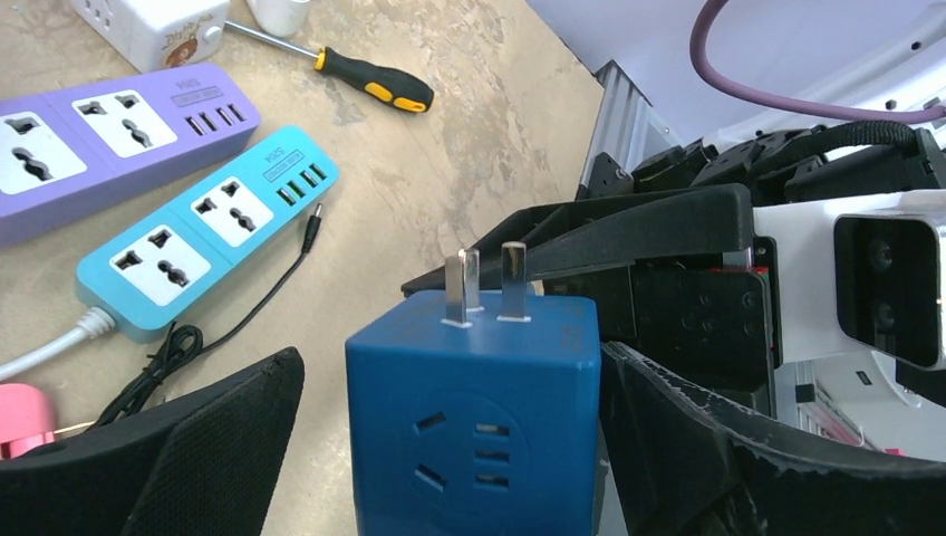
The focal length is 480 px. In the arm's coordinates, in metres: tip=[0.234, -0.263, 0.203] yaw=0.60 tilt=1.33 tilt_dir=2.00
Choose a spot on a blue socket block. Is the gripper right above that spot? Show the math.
Blue socket block: at (474, 395)
Going straight down, the gripper lands at: (454, 350)
Offset right in the image ≈ -0.018 m (as if seen from straight overhead; perspective puts the point's pixel right of the landing spot)
Offset up in the image ≈ -0.021 m
Image right, in the arm's axes = (cos(yaw), sin(yaw)) = (cos(0.60), sin(0.60)) = (0.825, 0.565)
Image up, in the arm's axes = (-sin(yaw), cos(yaw)) = (-0.565, 0.825)
Move = offset right × image right + offset up × image up = -0.018 × (0.825, 0.565) + (-0.021) × (-0.565, 0.825) = (-0.003, -0.027) m
Target = tip + move = (0.234, -0.263) + (-0.003, -0.027) = (0.231, -0.290) m
Length of the move = √((-0.003)² + (-0.027)²) = 0.027 m
Lined up (within 0.02 m)? 0.027 ≥ 0.02, so no
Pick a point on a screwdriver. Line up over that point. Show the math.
Screwdriver: at (385, 83)
Going straight down, the gripper lands at: (454, 350)
Offset right in the image ≈ 0.027 m (as if seen from straight overhead; perspective puts the point's pixel left of the landing spot)
Offset up in the image ≈ 0.268 m
Image right, in the arm's axes = (cos(yaw), sin(yaw)) = (cos(0.60), sin(0.60)) = (0.825, 0.565)
Image up, in the arm's axes = (-sin(yaw), cos(yaw)) = (-0.565, 0.825)
Move = offset right × image right + offset up × image up = 0.027 × (0.825, 0.565) + 0.268 × (-0.565, 0.825) = (-0.129, 0.236) m
Target = tip + move = (0.234, -0.263) + (-0.129, 0.236) = (0.105, -0.027) m
Length of the move = √((-0.129)² + 0.236²) = 0.269 m
Already lined up (within 0.02 m)? 0.269 ≥ 0.02, so no
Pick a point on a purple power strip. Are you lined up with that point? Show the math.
Purple power strip: at (103, 140)
Going straight down, the gripper lands at: (454, 350)
Offset right in the image ≈ -0.123 m
Offset up in the image ≈ 0.117 m
Image right, in the arm's axes = (cos(yaw), sin(yaw)) = (cos(0.60), sin(0.60)) = (0.825, 0.565)
Image up, in the arm's axes = (-sin(yaw), cos(yaw)) = (-0.565, 0.825)
Move = offset right × image right + offset up × image up = -0.123 × (0.825, 0.565) + 0.117 × (-0.565, 0.825) = (-0.168, 0.027) m
Target = tip + move = (0.234, -0.263) + (-0.168, 0.027) = (0.066, -0.236) m
Length of the move = √((-0.168)² + 0.027²) = 0.170 m
Lined up (within 0.02 m)? 0.170 ≥ 0.02, so no
